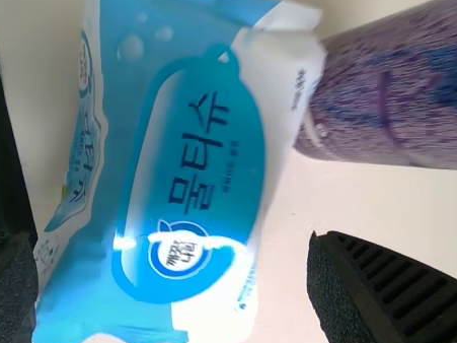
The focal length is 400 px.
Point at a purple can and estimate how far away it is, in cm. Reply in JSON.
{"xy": [433, 89], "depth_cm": 11.5}
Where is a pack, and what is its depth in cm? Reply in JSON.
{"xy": [200, 179], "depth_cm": 11.9}
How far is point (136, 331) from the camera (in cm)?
13.4
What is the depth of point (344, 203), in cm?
21.8
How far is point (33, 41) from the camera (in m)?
0.15
